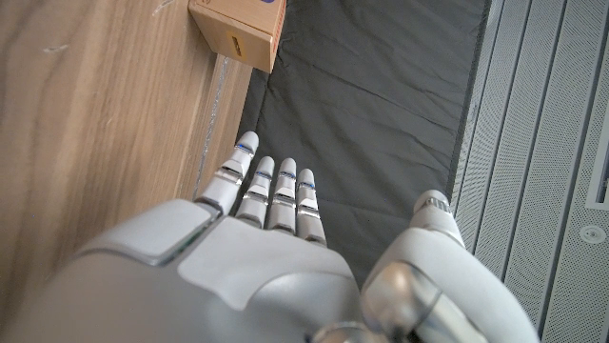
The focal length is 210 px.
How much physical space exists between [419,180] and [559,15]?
1.585 m

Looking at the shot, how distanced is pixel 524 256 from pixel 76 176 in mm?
1858

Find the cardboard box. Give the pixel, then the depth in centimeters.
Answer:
(238, 28), 23.3 centimeters

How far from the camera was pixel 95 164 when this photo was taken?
0.154 meters

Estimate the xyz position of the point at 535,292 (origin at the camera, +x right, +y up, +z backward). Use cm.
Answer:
(127.1, -58.4, -118.5)

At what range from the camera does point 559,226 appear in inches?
45.18

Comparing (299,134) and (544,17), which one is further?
(544,17)

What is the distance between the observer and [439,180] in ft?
2.792

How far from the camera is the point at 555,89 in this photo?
50.51 inches

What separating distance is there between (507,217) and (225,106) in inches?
69.60

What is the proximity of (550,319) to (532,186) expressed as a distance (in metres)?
0.674

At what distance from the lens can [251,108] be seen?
0.655 metres

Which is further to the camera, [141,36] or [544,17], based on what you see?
[544,17]

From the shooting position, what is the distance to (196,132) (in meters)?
0.320

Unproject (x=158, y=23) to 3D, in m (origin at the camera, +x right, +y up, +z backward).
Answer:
(-0.130, 0.125, -0.183)

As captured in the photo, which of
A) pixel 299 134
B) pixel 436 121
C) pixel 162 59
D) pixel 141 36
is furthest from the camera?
pixel 436 121

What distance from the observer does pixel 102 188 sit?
166 millimetres

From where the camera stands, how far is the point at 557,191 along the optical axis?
3.882 feet
